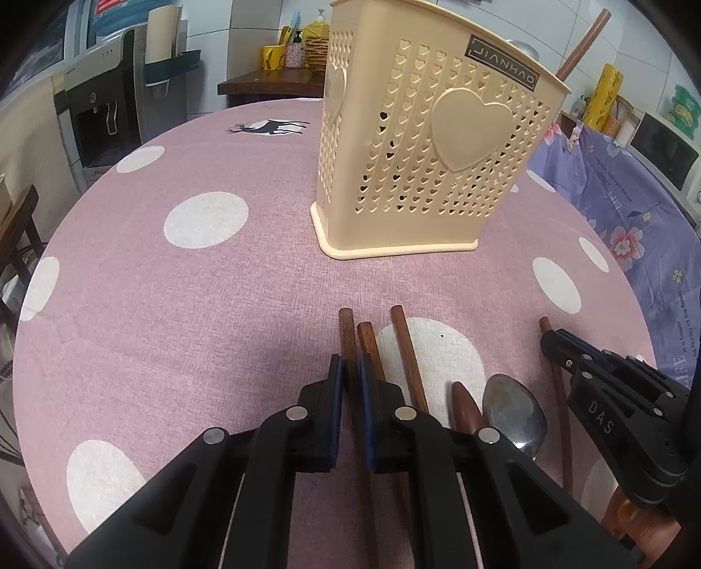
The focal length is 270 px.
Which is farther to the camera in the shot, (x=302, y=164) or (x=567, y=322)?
(x=302, y=164)

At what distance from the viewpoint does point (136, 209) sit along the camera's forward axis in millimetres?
175

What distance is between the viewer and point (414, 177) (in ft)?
0.446

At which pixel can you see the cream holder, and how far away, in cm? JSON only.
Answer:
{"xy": [420, 144], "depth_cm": 11.6}

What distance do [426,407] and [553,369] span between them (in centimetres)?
11.3

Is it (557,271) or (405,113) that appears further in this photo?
(557,271)

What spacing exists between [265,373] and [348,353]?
43mm

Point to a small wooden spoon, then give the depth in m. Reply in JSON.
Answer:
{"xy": [466, 404], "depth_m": 0.116}

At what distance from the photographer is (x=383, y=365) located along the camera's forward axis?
0.445ft

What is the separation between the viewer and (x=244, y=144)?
0.857 ft

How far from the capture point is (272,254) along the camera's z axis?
6.62 inches

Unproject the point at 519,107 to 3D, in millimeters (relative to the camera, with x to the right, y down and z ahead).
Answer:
(93, -103, 99)

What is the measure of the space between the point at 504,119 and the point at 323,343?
0.522 ft

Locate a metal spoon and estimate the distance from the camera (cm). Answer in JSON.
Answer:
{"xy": [514, 404], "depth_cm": 12.2}

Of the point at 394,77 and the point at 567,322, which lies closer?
the point at 394,77

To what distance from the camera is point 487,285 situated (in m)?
0.186

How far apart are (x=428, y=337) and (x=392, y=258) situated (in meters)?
0.062

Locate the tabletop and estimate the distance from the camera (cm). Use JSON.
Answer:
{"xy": [174, 306], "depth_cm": 13.3}

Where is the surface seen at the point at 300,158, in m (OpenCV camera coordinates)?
(-0.053, -0.141, 0.252)

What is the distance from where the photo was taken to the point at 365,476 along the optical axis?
10.0cm

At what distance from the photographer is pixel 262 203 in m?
0.198
